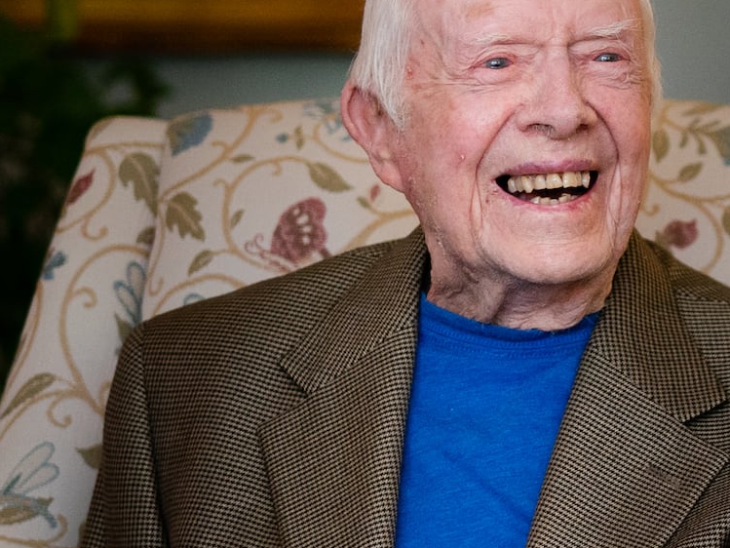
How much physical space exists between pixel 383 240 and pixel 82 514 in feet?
1.41

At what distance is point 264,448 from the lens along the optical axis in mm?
1314

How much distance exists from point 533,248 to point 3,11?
1589 millimetres

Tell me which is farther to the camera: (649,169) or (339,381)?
(649,169)

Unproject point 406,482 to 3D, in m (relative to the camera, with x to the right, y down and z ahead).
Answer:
(0.04, 0.18, 1.28)

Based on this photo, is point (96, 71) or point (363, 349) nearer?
point (363, 349)

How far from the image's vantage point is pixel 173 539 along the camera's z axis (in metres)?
1.31

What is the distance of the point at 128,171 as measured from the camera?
1.70 metres

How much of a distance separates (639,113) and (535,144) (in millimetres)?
102

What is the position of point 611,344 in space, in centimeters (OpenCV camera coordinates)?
(21, 6, 127)

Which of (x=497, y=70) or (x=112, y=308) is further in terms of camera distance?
(x=112, y=308)

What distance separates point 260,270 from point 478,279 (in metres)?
0.36

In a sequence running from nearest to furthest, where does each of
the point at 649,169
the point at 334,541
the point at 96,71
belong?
the point at 334,541
the point at 649,169
the point at 96,71

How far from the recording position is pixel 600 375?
125 cm

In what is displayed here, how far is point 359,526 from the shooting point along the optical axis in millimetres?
1233

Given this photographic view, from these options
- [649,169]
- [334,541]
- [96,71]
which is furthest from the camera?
[96,71]

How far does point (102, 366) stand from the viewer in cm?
158

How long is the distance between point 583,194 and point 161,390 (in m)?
0.43

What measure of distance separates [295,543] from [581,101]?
0.44 metres

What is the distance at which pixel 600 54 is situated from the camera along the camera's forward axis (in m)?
1.26

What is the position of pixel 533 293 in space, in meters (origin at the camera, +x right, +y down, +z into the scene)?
(0.15, 0.02, 1.31)

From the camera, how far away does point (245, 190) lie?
1631 millimetres

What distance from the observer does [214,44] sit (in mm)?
2543
